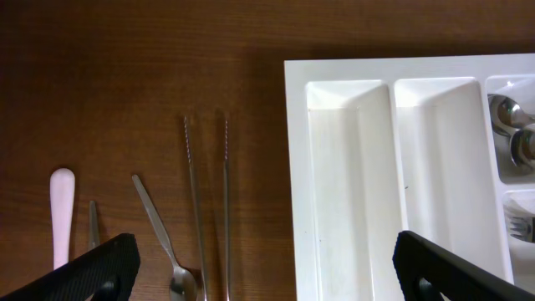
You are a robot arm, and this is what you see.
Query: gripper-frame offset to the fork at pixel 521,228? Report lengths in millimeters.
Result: In the end effector's own frame, reaching the fork at pixel 521,228 takes a move of 253 millimeters right, 115 millimeters down and 137 millimeters forward.
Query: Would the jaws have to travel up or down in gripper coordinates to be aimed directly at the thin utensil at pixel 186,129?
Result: It's down in the gripper's frame.
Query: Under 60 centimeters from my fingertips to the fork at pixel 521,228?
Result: Yes
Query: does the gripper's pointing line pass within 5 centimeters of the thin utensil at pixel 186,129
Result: No
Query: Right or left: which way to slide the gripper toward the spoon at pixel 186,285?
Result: Left, that's it.
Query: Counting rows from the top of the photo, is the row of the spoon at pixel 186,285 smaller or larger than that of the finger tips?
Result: The row number is larger for the spoon at pixel 186,285.
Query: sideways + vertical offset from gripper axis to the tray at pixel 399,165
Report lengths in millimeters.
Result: Move the gripper 111 millimeters right and 39 millimeters down.
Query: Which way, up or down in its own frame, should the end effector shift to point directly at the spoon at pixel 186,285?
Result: You'd move down.
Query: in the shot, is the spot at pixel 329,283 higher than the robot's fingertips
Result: No.
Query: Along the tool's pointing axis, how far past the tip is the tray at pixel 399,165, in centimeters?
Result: 12.9 centimeters.
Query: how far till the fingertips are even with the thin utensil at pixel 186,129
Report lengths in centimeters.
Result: It's 18.7 centimeters.
